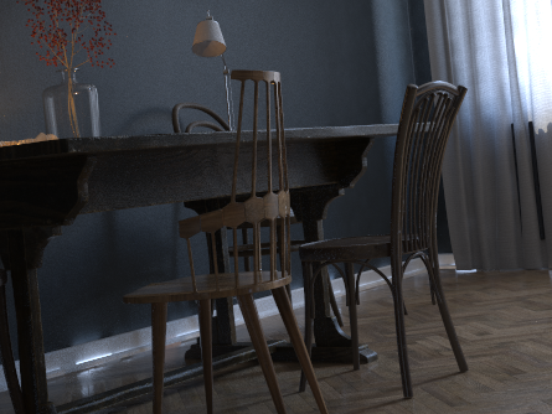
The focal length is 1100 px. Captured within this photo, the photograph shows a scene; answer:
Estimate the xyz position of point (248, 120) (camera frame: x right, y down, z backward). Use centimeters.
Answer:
(-12, -38, -476)

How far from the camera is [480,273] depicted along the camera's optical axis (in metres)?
5.61

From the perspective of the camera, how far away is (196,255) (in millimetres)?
4422

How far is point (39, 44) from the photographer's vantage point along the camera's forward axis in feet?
11.4

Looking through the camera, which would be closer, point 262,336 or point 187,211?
point 262,336

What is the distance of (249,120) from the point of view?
477 centimetres

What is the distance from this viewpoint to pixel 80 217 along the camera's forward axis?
3.91 metres

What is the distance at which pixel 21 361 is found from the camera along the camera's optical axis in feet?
8.35

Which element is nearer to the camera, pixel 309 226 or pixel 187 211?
pixel 309 226

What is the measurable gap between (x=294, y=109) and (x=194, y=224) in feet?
9.00

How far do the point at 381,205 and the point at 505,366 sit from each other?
252 cm

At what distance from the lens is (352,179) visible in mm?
3411

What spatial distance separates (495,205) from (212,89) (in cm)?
184

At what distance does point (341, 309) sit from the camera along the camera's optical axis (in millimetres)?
4742

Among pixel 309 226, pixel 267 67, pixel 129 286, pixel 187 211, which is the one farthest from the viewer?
pixel 267 67

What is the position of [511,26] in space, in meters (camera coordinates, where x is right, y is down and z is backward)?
(1.18, -0.91, -5.50)

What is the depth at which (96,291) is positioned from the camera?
3.95 m

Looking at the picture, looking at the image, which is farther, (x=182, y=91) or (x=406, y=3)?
(x=406, y=3)

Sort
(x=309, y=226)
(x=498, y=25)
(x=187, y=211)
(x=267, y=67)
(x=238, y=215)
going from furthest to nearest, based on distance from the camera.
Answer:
(x=498, y=25) → (x=267, y=67) → (x=187, y=211) → (x=309, y=226) → (x=238, y=215)

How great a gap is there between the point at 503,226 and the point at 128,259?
7.48 feet

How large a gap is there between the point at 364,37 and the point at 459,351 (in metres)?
2.78

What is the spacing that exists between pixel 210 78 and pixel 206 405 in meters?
2.06

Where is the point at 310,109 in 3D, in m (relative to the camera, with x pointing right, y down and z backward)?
(0.16, -0.46, -5.17)
